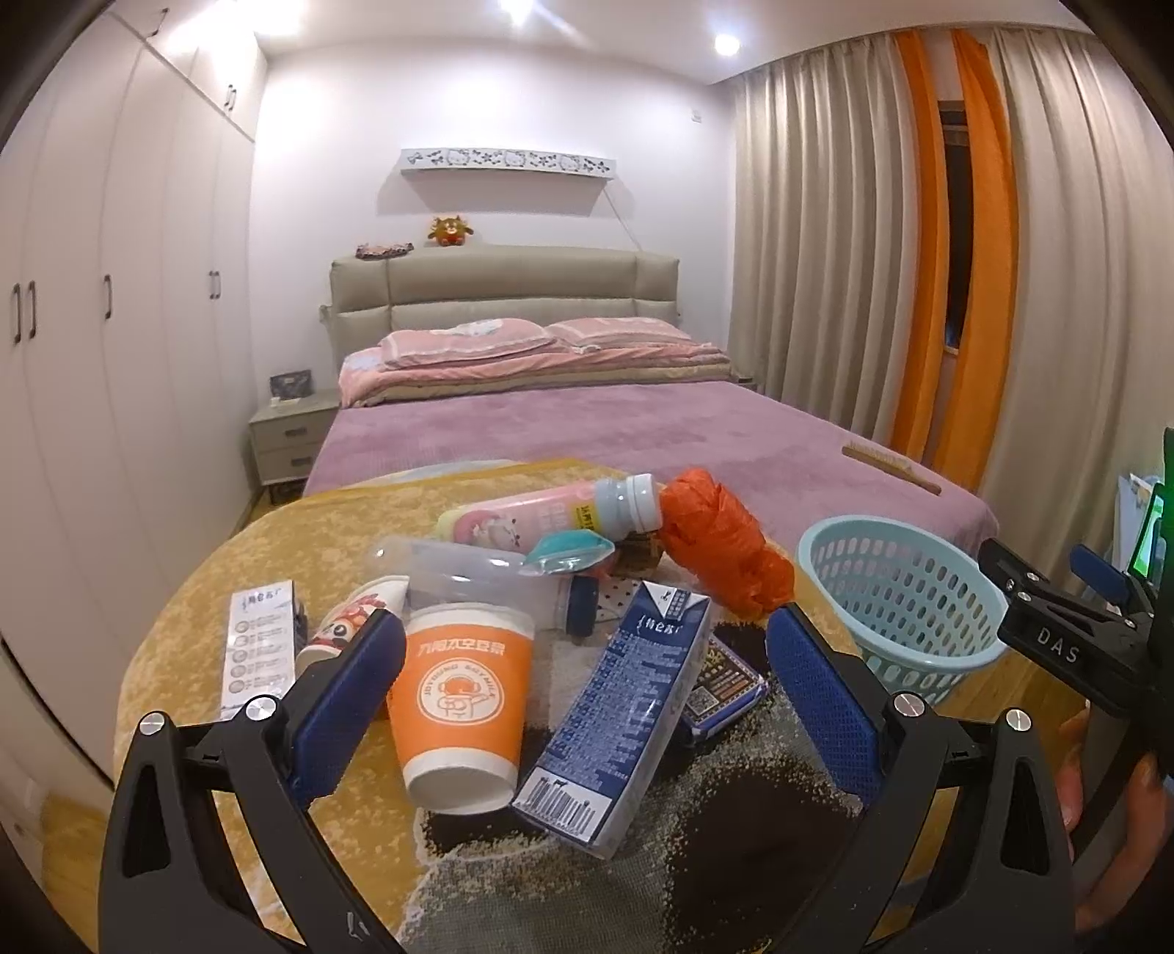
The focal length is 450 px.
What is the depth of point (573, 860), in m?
0.154
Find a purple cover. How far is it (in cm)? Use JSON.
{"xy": [776, 455], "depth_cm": 115.5}
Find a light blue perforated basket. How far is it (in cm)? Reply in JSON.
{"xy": [923, 614], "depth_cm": 45.7}
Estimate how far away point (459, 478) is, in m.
0.497
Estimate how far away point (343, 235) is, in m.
1.818
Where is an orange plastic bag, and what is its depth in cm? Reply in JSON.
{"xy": [711, 534], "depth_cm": 29.1}
